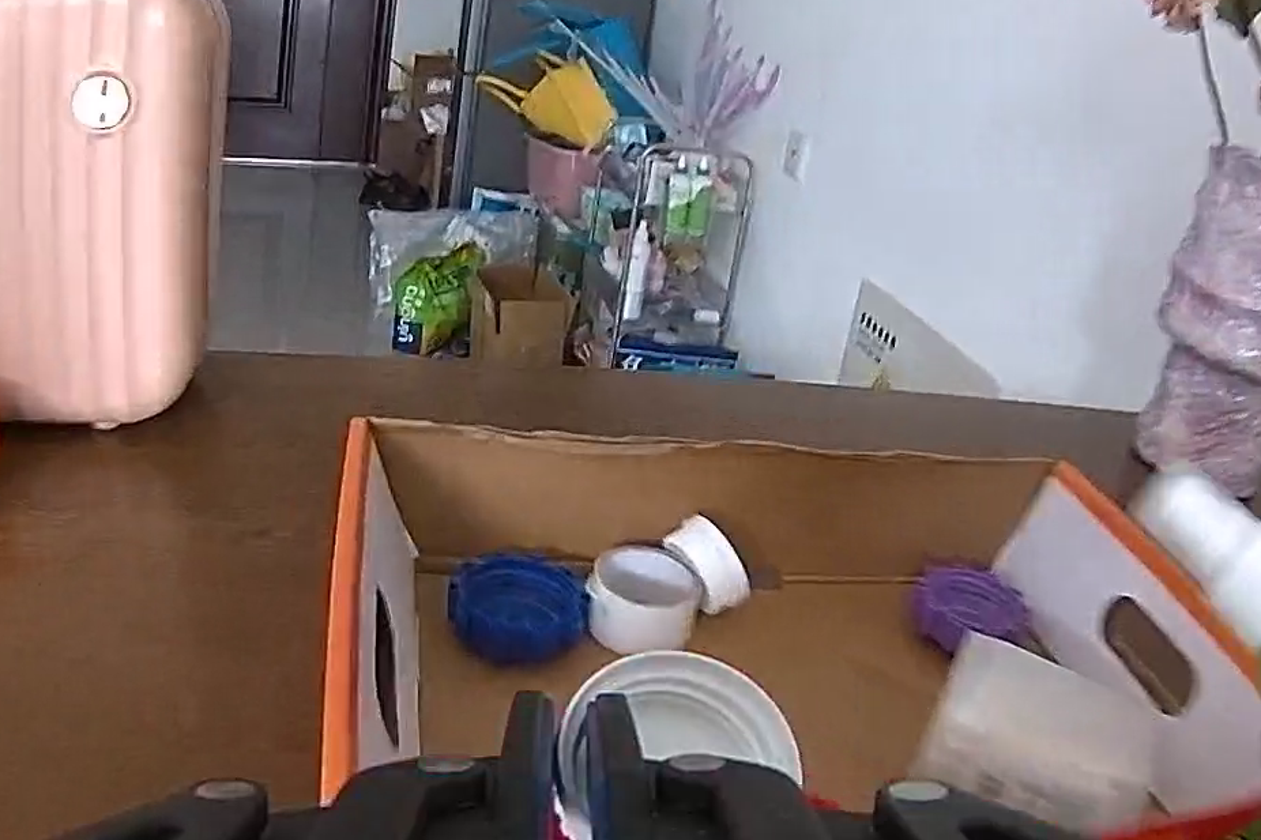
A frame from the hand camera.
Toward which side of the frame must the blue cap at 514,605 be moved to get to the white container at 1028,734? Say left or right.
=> right
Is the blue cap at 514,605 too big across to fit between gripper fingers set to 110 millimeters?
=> no
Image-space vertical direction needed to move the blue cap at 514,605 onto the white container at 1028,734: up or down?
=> down
